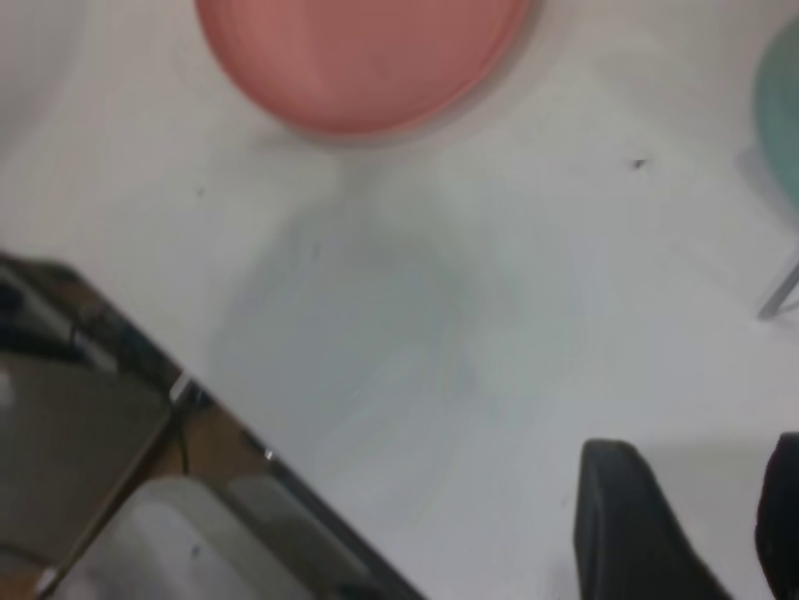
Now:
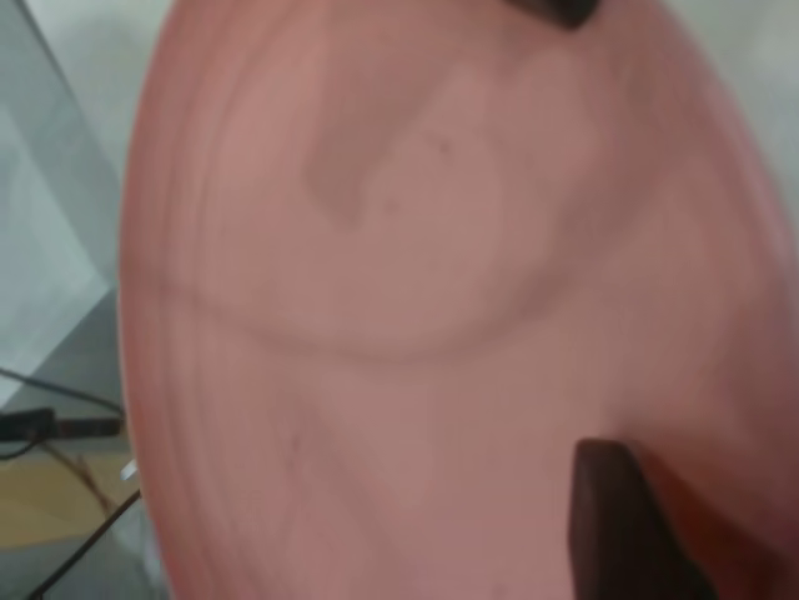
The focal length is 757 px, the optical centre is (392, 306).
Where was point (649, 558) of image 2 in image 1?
on the gripper
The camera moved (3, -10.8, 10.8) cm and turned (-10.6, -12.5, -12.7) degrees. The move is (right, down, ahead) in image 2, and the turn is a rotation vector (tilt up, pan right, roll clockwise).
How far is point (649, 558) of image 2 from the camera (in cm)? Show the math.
Match in image 1: it moves with the camera, so can't triangulate
Depth ≈ 8.9 cm
